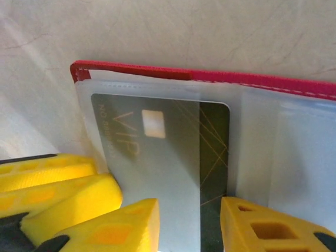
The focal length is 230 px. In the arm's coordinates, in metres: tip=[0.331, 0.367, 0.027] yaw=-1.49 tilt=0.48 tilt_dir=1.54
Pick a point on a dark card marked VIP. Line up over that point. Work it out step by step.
Dark card marked VIP: pixel (176, 140)
Where the gripper would land: (193, 204)
Gap right in the picture ≈ -0.006 m
Gap up in the picture ≈ 0.030 m
Picture right, in the arm's axes = (cos(yaw), sin(yaw)) = (cos(-1.49), sin(-1.49)) = (0.081, -0.997)
Picture up, in the arm's axes = (-sin(yaw), cos(yaw)) = (0.997, 0.081)
Move = gap right · picture right + gap up · picture up = -0.006 · (0.081, -0.997) + 0.030 · (0.997, 0.081) = (0.029, 0.008) m
Target = tip + move = (0.331, 0.367) + (0.029, 0.008) = (0.360, 0.375) m
Distance to move = √(0.029² + 0.008²) = 0.030 m
Already lined up (within 0.02 m)? 0.030 ≥ 0.02, so no
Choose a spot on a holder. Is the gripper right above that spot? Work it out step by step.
Holder: pixel (235, 76)
Where the gripper would land: (193, 204)
Gap right in the picture ≈ 0.014 m
Gap up in the picture ≈ 0.054 m
Picture right, in the arm's axes = (cos(yaw), sin(yaw)) = (cos(-1.49), sin(-1.49)) = (0.081, -0.997)
Picture up, in the arm's axes = (-sin(yaw), cos(yaw)) = (0.997, 0.081)
Move = gap right · picture right + gap up · picture up = 0.014 · (0.081, -0.997) + 0.054 · (0.997, 0.081) = (0.055, -0.010) m
Target = tip + move = (0.331, 0.367) + (0.055, -0.010) = (0.386, 0.357) m
Distance to move = √(0.055² + (-0.010)²) = 0.056 m
Lined up (within 0.02 m)? 0.056 ≥ 0.02, so no
